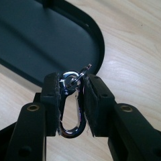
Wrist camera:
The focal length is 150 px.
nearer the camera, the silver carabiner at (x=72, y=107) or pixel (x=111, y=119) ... pixel (x=111, y=119)
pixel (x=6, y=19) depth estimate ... 26.4 cm
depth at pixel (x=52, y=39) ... 27.3 cm
